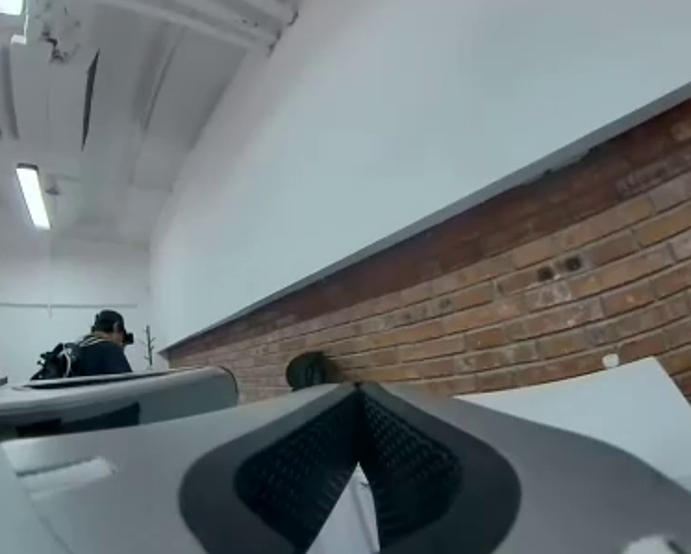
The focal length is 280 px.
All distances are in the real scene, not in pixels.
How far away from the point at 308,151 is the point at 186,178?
6.047 feet

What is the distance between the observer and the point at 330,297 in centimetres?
113.1

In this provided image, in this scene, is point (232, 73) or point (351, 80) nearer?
point (351, 80)

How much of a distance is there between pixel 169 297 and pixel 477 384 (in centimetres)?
288.8

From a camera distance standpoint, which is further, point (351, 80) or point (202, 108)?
point (202, 108)

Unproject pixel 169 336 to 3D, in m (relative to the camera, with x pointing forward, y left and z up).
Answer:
(2.733, 1.858, -0.654)

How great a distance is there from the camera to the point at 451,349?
2.532ft

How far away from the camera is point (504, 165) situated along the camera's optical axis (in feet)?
1.733

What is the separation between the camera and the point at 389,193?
2.475 feet

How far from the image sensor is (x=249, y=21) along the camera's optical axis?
113.4 centimetres

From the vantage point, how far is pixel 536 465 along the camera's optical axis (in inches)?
2.00

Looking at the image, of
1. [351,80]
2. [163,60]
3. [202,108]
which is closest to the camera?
[351,80]

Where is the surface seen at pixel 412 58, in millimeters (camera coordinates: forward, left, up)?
(669, -191, 645)

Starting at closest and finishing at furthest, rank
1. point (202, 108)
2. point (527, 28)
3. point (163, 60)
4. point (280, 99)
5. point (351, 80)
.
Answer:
point (527, 28), point (351, 80), point (280, 99), point (163, 60), point (202, 108)

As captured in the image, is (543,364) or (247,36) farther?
(247,36)

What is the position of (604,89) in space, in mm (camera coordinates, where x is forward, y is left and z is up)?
(352, -519, 364)

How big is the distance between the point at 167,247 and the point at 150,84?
5.368 feet

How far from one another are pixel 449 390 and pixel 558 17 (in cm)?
102.4

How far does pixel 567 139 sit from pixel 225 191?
5.561 ft

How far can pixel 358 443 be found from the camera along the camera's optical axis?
4.23 inches

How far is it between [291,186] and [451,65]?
2.420ft

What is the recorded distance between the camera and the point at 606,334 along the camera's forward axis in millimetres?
485

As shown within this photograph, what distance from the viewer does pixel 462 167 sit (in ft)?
1.971
